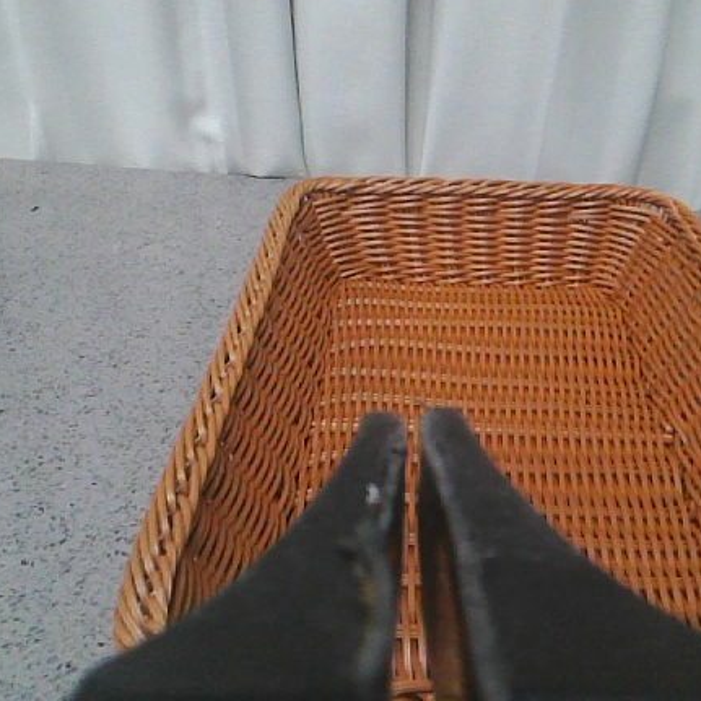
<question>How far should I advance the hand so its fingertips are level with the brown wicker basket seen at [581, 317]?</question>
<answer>about 0.331 m</answer>
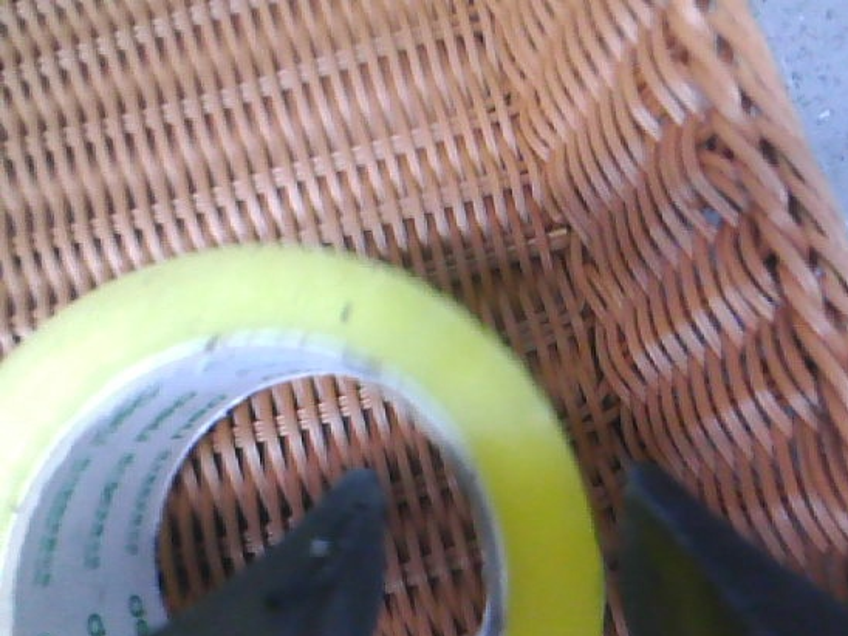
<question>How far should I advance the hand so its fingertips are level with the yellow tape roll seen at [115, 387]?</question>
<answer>about 0.024 m</answer>
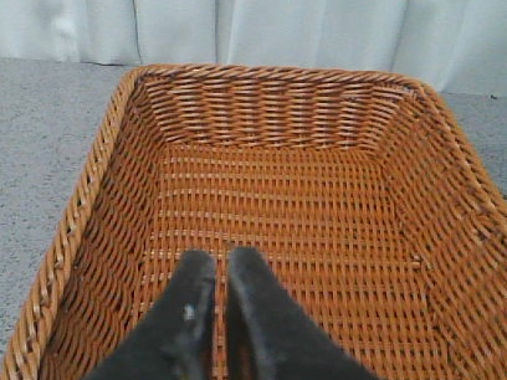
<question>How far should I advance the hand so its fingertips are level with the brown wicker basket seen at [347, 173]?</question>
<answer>about 0.332 m</answer>
